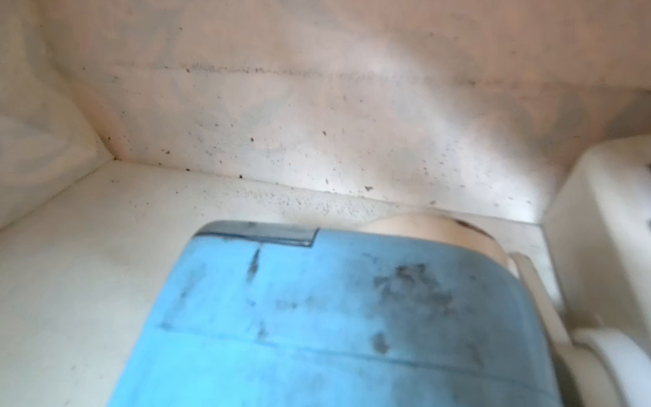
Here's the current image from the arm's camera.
The camera depth at the spot at <233, 106> is 0.180 m.
From the lens, the spot at <371, 149> is about 0.164 m away.
Measured in 3D, the distance from the spot at <371, 149> to the spot at <357, 109> is 0.019 m.
The range from the camera to the spot at <173, 108> is 0.194 m.
From the lens, the spot at <13, 151> is about 0.189 m away.
The spot at <357, 109> appears at a camera distance of 0.155 m.
Along the camera's viewing axis, the spot at <358, 151> is 0.168 m out.
